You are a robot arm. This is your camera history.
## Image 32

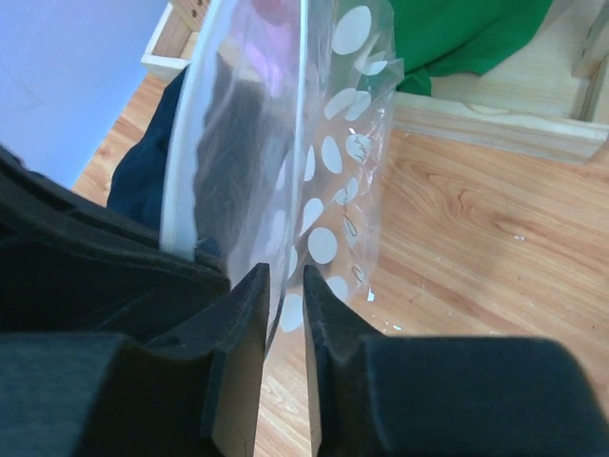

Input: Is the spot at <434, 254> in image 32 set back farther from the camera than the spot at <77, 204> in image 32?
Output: Yes
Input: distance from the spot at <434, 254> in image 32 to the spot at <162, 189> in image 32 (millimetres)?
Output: 327 millimeters
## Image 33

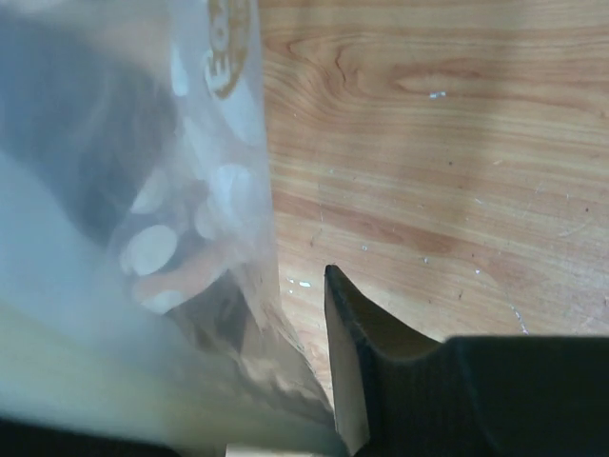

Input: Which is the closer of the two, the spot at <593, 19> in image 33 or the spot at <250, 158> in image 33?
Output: The spot at <593, 19> in image 33
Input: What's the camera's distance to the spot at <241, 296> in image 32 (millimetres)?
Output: 108 millimeters
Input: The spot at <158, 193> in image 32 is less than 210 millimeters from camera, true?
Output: No
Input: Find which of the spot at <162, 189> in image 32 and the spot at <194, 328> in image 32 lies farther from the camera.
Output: The spot at <162, 189> in image 32
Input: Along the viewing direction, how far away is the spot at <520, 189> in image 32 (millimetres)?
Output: 381 millimeters
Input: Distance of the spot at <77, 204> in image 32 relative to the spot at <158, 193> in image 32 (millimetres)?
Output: 358 millimeters
